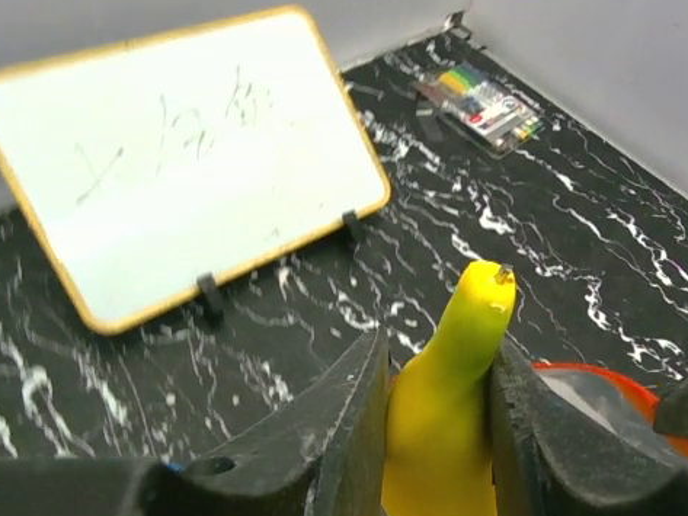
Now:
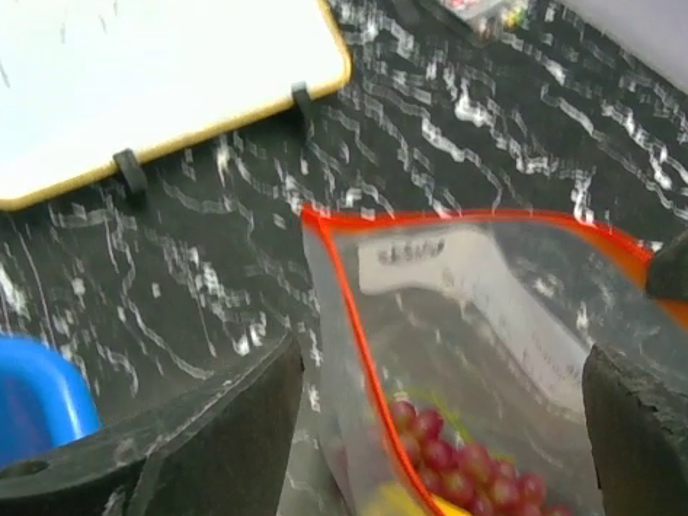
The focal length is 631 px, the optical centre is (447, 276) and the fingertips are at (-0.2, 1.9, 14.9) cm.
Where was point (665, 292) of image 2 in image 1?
[670, 431]
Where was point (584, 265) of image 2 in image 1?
[601, 395]
